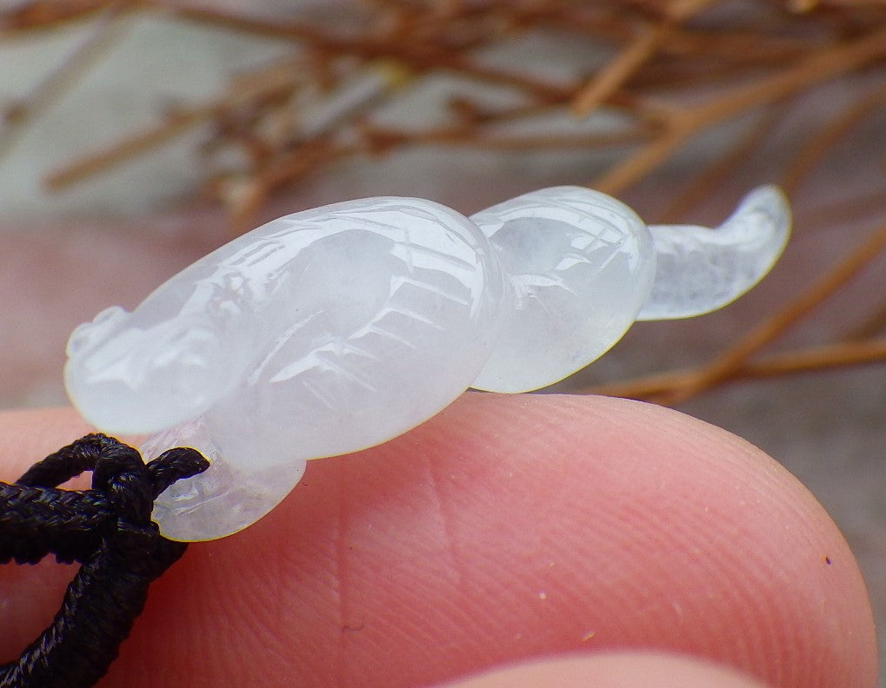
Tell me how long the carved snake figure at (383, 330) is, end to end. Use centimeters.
2.7 cm.
